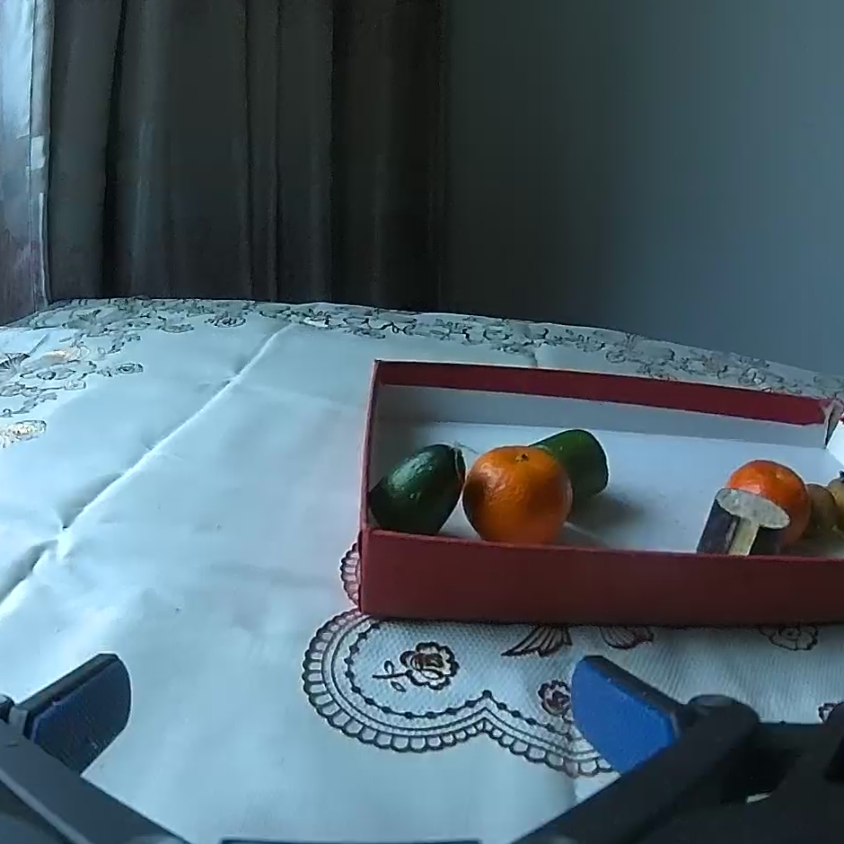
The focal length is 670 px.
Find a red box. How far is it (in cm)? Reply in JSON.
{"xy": [672, 441], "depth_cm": 36.5}
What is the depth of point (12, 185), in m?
0.620
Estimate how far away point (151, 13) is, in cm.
58.3
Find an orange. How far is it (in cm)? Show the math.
Location: (516, 497)
Endpoints: (462, 495), (572, 495)
Size in pixels = 572 − 462 = 110 px
Real size ≈ 4.3 cm
Distance from the camera = focal length × real size ÷ size in pixels = 670 × 4.3 ÷ 110 = 26.2 cm
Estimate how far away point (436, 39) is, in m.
1.067
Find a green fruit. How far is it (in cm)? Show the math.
Location: (417, 497)
Endpoints: (395, 465), (448, 518)
Size in pixels = √((448 − 395)² + (518 − 465)²) = 75 px
Real size ≈ 2.8 cm
Distance from the camera = focal length × real size ÷ size in pixels = 670 × 2.8 ÷ 75 = 25.0 cm
